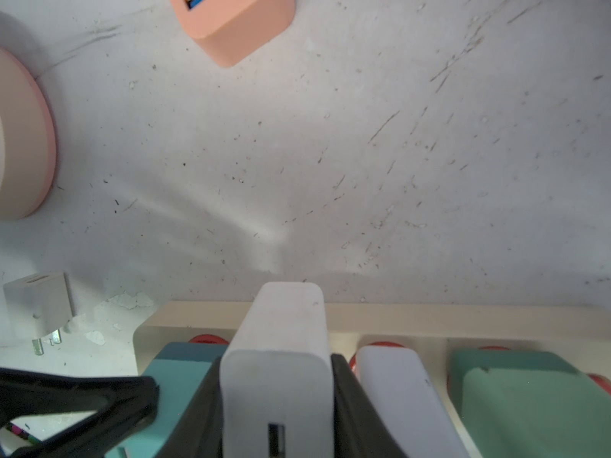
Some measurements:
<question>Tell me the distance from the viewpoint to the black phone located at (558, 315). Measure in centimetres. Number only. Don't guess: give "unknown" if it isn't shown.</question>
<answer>unknown</answer>
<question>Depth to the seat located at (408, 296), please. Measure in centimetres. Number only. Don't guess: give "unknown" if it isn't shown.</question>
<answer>unknown</answer>
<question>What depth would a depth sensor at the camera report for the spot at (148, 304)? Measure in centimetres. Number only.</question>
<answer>15.8</answer>
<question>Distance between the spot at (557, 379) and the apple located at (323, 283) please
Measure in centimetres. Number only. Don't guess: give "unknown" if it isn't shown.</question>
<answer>unknown</answer>
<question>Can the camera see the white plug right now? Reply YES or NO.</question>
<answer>YES</answer>
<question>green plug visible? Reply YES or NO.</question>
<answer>YES</answer>
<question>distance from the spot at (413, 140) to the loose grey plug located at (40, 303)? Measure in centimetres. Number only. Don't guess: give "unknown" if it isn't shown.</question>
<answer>23.8</answer>
